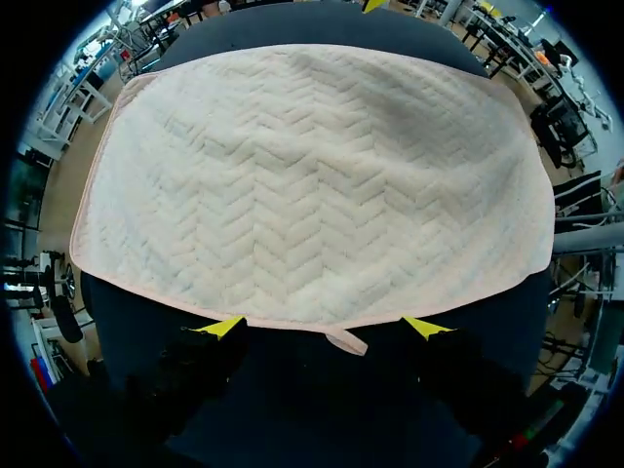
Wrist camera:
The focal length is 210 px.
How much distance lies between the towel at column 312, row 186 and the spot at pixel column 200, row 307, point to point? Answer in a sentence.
The real-world distance between the towel at column 312, row 186 and the spot at pixel column 200, row 307 is approximately 131 mm.

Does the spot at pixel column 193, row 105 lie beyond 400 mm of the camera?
No.

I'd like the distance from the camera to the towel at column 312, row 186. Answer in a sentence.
The photo places the towel at column 312, row 186 at a depth of 152 mm.

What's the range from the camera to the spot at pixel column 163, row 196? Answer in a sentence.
The spot at pixel column 163, row 196 lies at roughly 148 mm from the camera.

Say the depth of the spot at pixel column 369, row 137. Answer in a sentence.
In camera coordinates, the spot at pixel column 369, row 137 has a depth of 158 mm.

